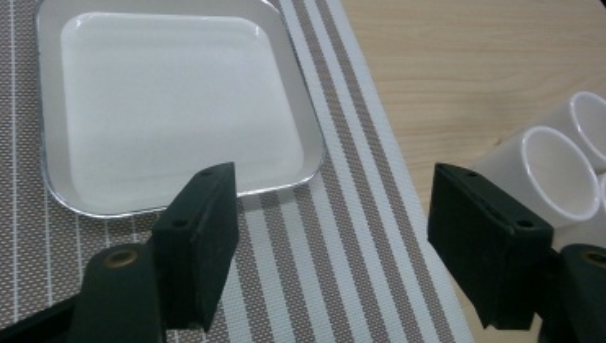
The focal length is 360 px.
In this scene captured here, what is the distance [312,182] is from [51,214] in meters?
0.146

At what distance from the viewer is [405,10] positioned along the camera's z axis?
34.5 centimetres

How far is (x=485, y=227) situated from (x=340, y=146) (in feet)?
0.585

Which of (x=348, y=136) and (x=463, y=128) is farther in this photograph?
(x=463, y=128)

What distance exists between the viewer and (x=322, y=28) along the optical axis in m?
0.293

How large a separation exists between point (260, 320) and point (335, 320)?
44 millimetres

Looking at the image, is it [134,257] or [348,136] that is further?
[348,136]

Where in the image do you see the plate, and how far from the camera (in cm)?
[173, 93], 22.2 cm

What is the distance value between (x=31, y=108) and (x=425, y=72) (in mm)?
293

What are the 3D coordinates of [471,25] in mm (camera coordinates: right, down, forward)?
(179, -156, 375)

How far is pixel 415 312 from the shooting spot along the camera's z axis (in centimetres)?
22.4

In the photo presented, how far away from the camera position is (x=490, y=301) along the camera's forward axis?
0.077m

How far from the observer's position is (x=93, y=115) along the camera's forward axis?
0.652 feet

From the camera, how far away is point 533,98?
362mm

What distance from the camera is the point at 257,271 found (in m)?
0.200

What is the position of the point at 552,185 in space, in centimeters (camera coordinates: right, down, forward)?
(17.5, 1.0, 24.8)

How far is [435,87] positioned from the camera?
0.315m

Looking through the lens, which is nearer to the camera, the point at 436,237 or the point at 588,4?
the point at 436,237
